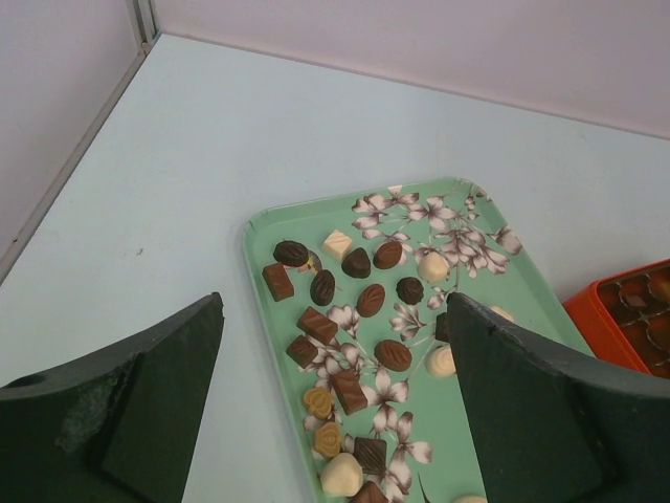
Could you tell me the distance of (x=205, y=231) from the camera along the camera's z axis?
431mm

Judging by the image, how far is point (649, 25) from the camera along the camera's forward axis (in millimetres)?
554

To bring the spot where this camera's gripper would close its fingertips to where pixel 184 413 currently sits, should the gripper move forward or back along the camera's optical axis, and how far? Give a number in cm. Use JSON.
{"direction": "back", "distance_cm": 3.6}

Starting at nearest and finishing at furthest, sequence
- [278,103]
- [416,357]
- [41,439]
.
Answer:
[41,439] → [416,357] → [278,103]

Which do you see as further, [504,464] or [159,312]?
[159,312]

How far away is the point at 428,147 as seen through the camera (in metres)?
0.566

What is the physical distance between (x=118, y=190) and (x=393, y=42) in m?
0.440

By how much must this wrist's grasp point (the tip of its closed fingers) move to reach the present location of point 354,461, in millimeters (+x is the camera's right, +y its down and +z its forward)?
(14, 142, 165)

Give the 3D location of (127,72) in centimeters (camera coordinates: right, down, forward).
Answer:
(-30.9, -26.5, 59.1)

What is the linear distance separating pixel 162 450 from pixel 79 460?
0.111ft

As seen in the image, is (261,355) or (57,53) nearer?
(261,355)

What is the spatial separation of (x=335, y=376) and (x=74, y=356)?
0.222 m

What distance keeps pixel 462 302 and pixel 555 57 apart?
62.9 cm

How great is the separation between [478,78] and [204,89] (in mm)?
418

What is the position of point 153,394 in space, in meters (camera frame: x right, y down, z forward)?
(-0.043, 0.032, 0.094)

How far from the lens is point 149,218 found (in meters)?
0.428

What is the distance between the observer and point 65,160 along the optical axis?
0.493 metres

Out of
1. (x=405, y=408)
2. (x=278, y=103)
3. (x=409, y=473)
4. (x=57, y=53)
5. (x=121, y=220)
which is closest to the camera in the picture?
(x=409, y=473)

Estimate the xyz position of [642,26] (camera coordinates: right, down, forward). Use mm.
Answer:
(415, -311, 555)

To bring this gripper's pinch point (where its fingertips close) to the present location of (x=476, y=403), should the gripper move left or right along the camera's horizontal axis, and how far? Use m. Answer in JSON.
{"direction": "right", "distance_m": 0.042}

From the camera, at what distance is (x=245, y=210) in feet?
1.489

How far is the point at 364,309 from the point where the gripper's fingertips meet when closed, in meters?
0.254

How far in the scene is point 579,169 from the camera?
1.958 ft

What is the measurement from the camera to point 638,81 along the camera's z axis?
618 millimetres

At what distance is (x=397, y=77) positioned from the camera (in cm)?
65.1

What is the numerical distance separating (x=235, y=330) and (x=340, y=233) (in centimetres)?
14.7

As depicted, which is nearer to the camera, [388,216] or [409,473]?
[409,473]
